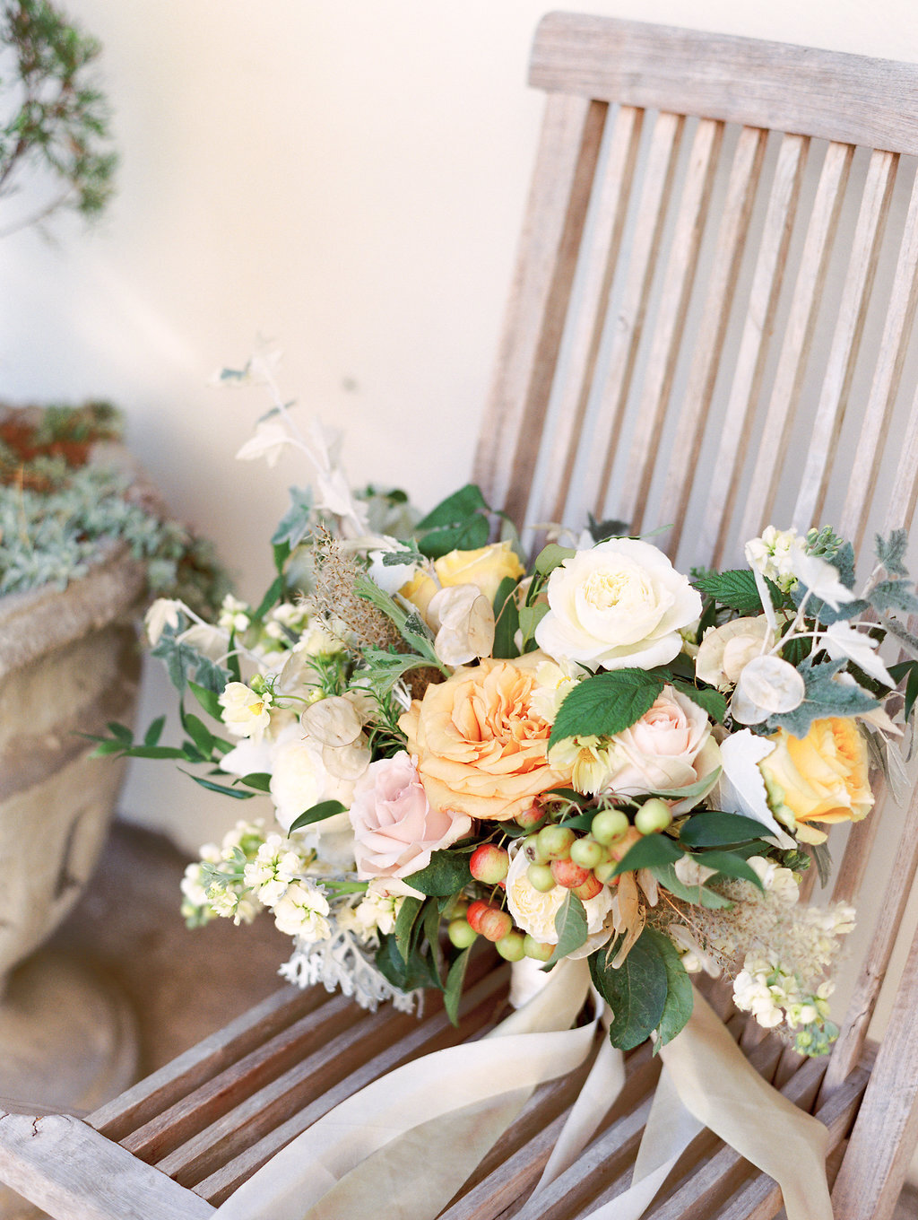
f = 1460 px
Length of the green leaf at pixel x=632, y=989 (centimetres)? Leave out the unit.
6.4
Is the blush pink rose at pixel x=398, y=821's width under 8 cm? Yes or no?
yes
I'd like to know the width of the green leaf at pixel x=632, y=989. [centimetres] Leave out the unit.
3.7
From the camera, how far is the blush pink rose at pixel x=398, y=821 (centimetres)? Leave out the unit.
76.1
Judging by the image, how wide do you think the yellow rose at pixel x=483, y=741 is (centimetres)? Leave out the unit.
7.9
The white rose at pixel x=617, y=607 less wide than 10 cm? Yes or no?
yes
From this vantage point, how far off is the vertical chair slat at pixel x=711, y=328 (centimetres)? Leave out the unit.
92.7
